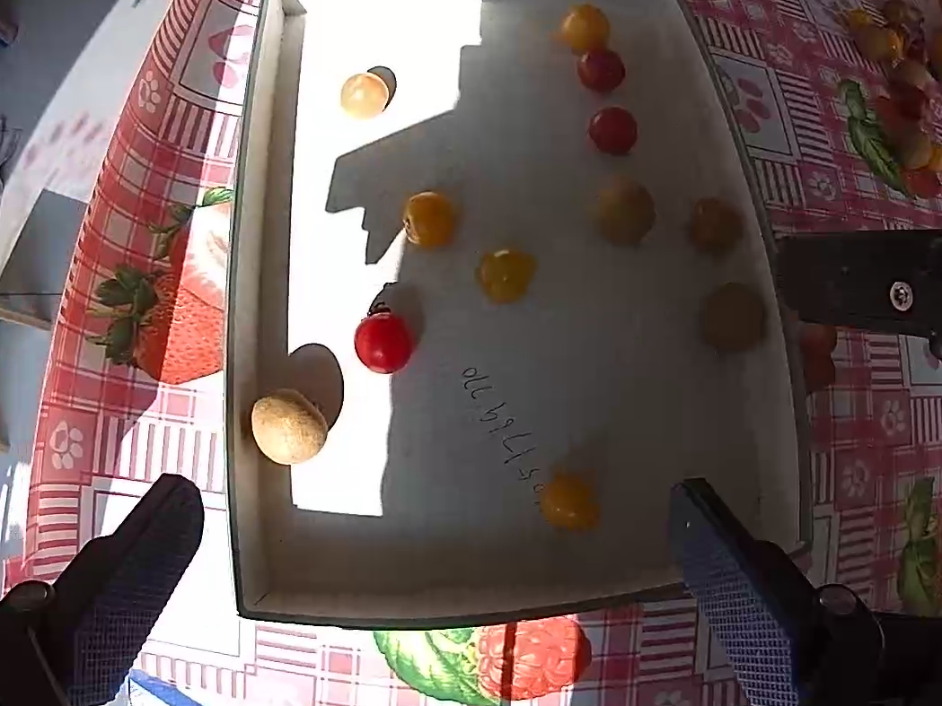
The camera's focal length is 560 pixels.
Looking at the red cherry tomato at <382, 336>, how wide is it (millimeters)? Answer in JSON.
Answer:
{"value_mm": 21}
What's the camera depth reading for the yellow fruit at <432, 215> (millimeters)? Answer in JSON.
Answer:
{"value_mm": 209}
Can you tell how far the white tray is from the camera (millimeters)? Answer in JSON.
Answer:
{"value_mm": 196}
